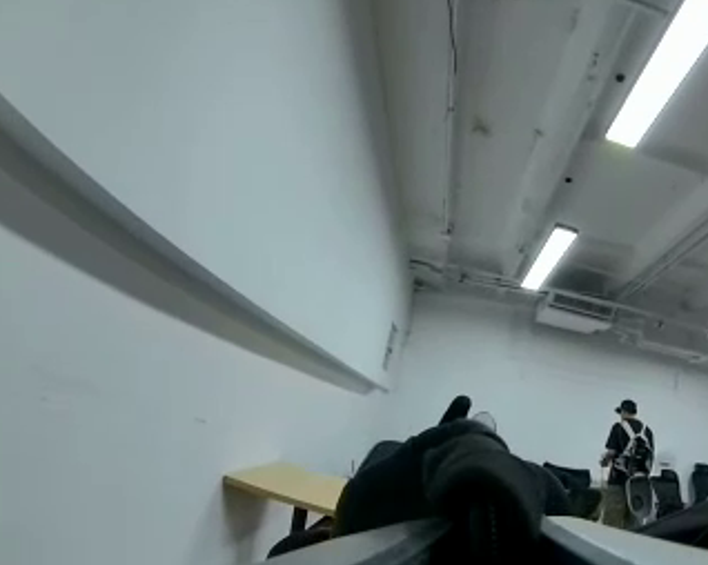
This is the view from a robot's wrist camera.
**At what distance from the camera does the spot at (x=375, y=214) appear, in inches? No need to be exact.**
~103 in

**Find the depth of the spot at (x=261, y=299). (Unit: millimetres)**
~1464 mm

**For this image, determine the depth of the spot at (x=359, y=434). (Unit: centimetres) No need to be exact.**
~342 cm

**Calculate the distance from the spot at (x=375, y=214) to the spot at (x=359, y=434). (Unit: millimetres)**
~2268 mm

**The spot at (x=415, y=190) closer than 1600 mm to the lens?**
No

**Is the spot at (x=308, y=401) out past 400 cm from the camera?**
No

